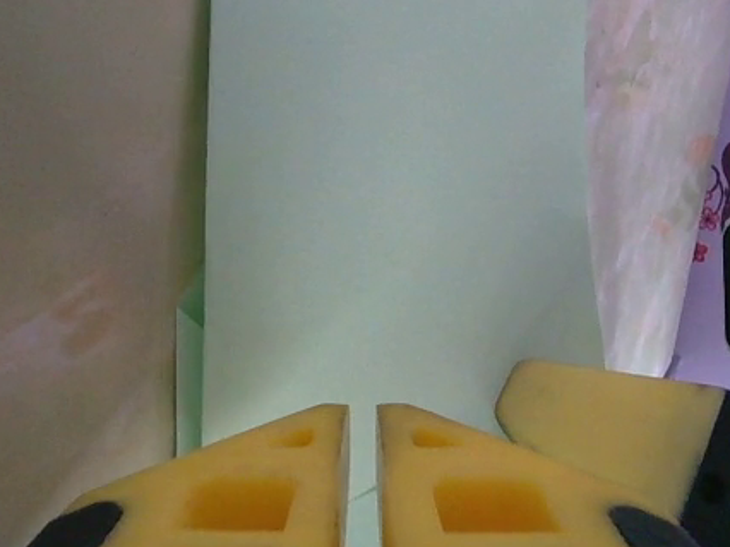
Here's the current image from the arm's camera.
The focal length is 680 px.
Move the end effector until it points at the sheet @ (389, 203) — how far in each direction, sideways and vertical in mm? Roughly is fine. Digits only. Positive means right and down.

(+5, -5)

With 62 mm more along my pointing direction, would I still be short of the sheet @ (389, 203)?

no

